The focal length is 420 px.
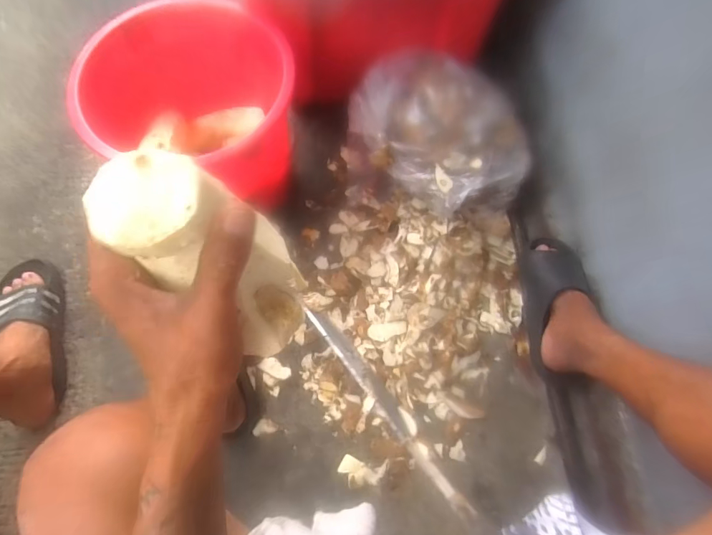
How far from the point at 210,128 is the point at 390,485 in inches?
28.08

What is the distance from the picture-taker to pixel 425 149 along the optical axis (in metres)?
0.732

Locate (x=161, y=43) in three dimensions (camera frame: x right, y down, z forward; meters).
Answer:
(-0.320, -0.368, 0.689)

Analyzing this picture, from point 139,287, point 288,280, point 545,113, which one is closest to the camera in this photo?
point 139,287

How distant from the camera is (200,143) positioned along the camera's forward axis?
806mm

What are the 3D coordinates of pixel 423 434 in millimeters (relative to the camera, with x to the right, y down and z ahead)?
(114, 282, 706)

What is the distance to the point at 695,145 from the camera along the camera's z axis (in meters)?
0.488

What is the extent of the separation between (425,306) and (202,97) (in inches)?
21.84

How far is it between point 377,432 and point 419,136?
1.676 ft

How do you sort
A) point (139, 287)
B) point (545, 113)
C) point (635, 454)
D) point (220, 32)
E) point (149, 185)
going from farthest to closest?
point (545, 113) → point (220, 32) → point (635, 454) → point (139, 287) → point (149, 185)

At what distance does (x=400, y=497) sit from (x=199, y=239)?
63.7 cm

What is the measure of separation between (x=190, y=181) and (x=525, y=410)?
695mm

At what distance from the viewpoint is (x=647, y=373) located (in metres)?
0.476

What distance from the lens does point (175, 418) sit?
0.218 m

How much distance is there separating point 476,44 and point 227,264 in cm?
74.3

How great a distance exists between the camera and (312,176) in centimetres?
86.4

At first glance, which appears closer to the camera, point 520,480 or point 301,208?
point 520,480

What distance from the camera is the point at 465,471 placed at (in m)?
0.682

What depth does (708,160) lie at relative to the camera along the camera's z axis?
1.540ft

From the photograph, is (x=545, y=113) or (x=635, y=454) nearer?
(x=635, y=454)

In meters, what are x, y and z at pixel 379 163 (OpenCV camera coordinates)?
(0.042, -0.187, 0.756)

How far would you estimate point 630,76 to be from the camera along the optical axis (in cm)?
59.3
